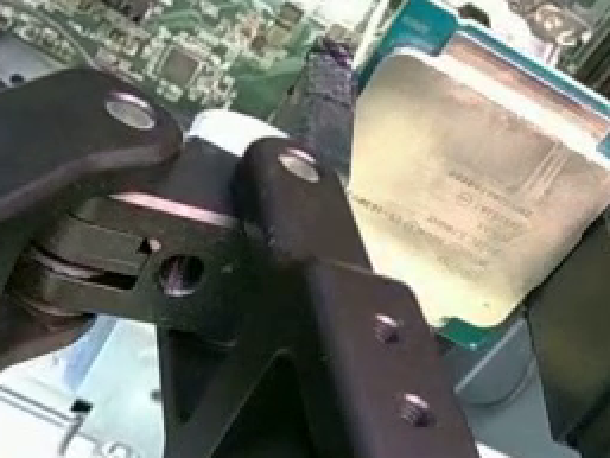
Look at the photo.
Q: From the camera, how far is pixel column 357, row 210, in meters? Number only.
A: 0.148
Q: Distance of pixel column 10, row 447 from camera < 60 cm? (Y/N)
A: Y
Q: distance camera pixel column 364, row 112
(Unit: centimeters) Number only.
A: 13.8
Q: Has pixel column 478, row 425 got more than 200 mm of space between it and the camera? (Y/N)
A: Y
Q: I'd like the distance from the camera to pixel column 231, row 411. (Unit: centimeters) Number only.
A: 9.4
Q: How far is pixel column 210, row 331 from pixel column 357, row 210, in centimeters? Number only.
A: 4.5
